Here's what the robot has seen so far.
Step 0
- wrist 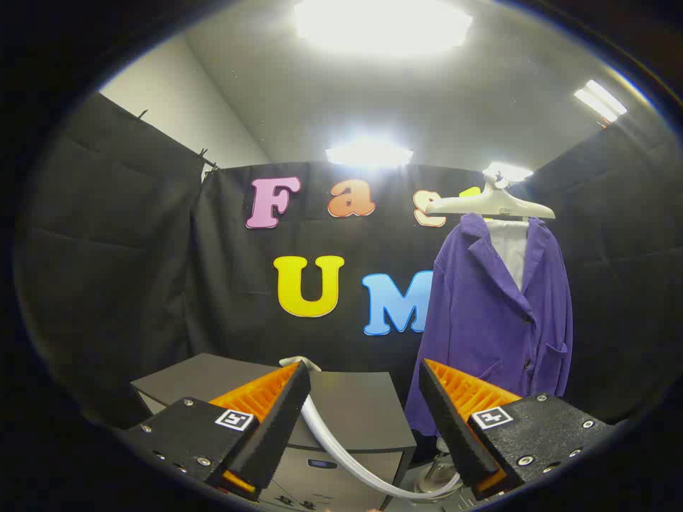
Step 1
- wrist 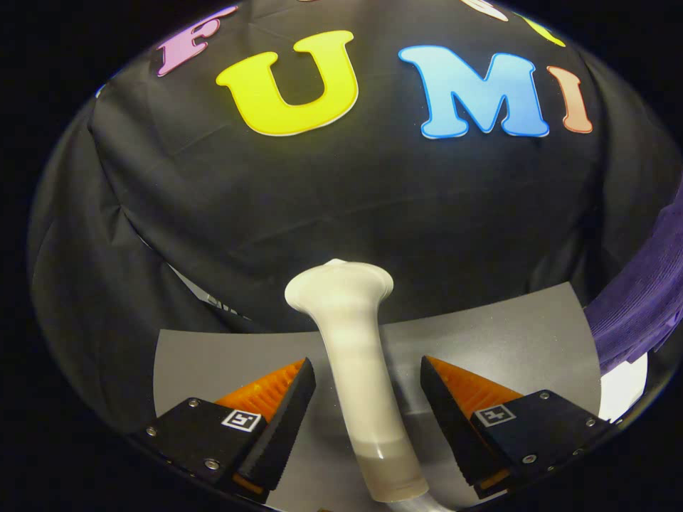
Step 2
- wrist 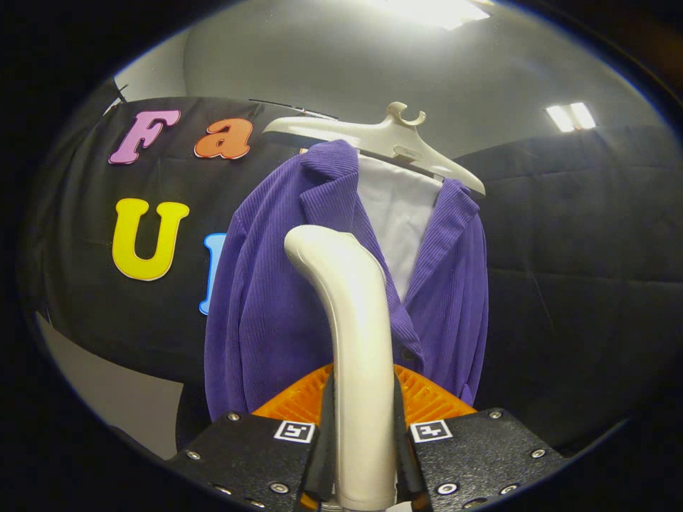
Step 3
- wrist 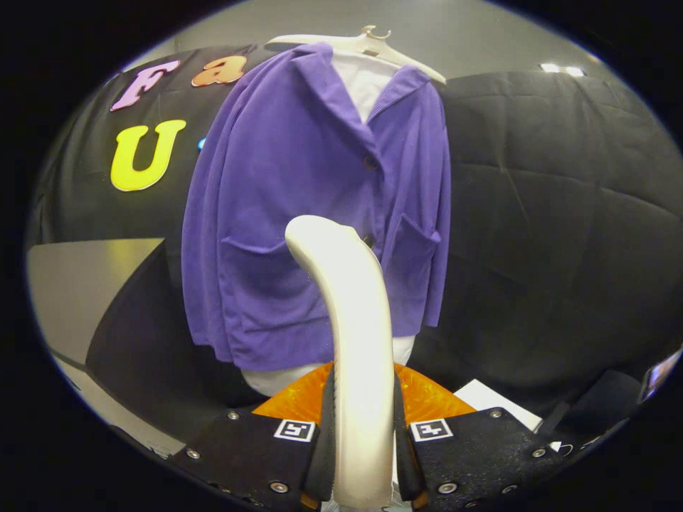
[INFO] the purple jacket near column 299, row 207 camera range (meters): 0.29
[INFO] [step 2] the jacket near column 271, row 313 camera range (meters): 0.21
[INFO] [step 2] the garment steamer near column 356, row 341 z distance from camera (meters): 0.11
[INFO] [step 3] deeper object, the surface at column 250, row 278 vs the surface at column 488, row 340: surface at column 488, row 340
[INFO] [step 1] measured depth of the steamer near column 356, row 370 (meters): 0.14
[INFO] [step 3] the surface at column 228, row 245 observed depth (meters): 0.26
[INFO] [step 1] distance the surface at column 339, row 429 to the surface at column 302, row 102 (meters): 0.59
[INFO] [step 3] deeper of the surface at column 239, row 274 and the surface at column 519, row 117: surface at column 519, row 117
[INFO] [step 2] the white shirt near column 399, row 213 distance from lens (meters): 0.27
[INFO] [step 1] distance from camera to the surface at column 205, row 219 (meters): 0.57
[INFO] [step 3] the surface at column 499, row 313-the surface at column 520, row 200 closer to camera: surface at column 520, row 200
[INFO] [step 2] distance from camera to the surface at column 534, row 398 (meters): 0.40
